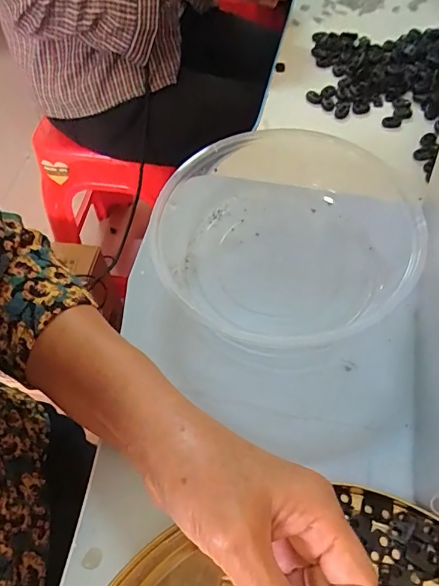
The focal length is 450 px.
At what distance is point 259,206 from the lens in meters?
0.393

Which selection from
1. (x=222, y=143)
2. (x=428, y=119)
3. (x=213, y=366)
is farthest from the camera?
(x=428, y=119)

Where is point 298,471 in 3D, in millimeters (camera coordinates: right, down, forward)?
(38, 86, 210)

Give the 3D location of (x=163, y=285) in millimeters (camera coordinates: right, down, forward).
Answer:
(-45, -4, 360)

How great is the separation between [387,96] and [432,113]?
0.060 m

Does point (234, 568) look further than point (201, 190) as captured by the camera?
No

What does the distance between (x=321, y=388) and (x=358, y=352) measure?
0.040m

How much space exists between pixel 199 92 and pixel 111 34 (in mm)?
184

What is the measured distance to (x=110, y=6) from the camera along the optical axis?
595mm

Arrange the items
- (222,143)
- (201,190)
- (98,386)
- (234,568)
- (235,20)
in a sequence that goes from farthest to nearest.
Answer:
(235,20), (201,190), (222,143), (98,386), (234,568)

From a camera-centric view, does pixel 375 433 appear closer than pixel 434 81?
Yes

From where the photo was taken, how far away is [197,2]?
0.808 m

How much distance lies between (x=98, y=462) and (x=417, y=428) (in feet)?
0.697

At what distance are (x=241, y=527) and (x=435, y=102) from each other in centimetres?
56.8

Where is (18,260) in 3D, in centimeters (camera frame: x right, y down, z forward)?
(-13.8, -2.1, 30.9)

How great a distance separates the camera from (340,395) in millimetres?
308

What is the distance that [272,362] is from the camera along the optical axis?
0.323 meters

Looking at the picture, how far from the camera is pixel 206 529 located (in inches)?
7.40

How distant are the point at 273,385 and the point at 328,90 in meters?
0.435

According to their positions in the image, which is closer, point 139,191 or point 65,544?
point 65,544

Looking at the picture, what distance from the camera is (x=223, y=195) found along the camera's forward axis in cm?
39.9

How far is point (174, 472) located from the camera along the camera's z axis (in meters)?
0.202

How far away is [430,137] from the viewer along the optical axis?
554 millimetres
